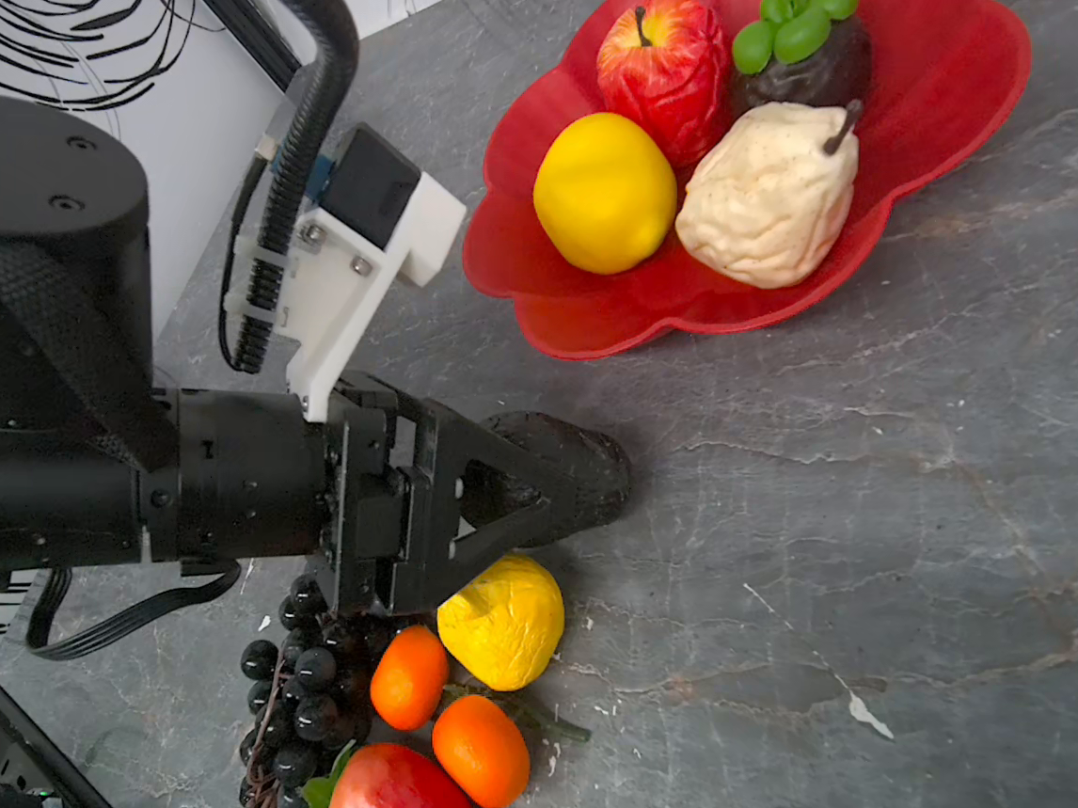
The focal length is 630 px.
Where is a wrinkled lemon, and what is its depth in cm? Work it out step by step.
Location: (502, 616)
Endpoints: (462, 662), (558, 588)
Size in the image = √((558 − 462)² + (662 − 588)²) = 121 px
True size ≈ 4.9 cm
Distance from the camera = focal length × true size / size in the image = 630 × 4.9 / 121 = 25.5 cm
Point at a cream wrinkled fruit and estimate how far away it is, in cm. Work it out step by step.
Location: (766, 209)
Endpoints: (699, 163), (846, 214)
Size in the image = √((846 − 699)² + (214 − 163)²) = 156 px
True size ≈ 6.0 cm
Distance from the camera = focal length × true size / size in the image = 630 × 6.0 / 156 = 24.2 cm
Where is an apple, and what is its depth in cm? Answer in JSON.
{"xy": [665, 55], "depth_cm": 30.5}
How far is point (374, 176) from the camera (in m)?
0.209
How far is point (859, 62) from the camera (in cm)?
27.4
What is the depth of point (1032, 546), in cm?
20.6
